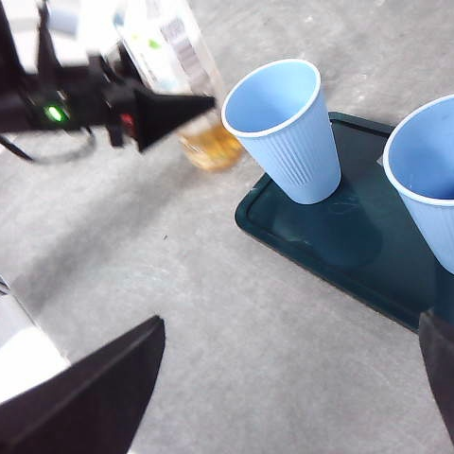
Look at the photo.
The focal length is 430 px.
The sideways correction needed to align the end effector with the tray at 357,238 is 5.5 cm right.
The bottle at 160,32 sits 31.0 cm from the gripper's fingertips.
From where the picture was taken, the tray at 357,238 is about 35.7 cm away.
